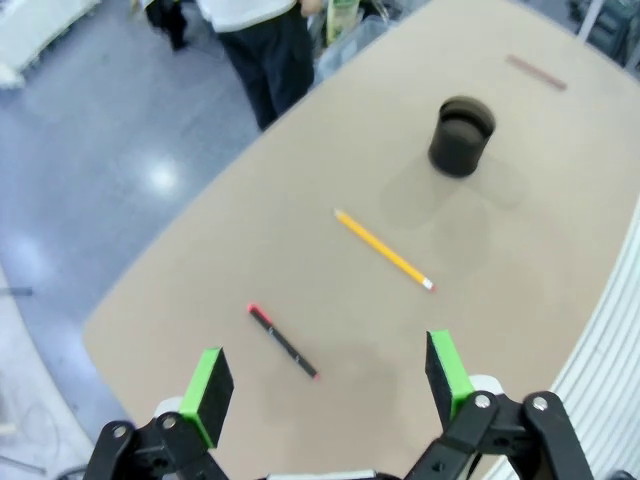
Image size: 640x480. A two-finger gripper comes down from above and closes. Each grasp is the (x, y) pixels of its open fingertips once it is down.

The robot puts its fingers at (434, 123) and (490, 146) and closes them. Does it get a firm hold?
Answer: Yes

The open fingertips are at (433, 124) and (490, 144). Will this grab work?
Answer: Yes

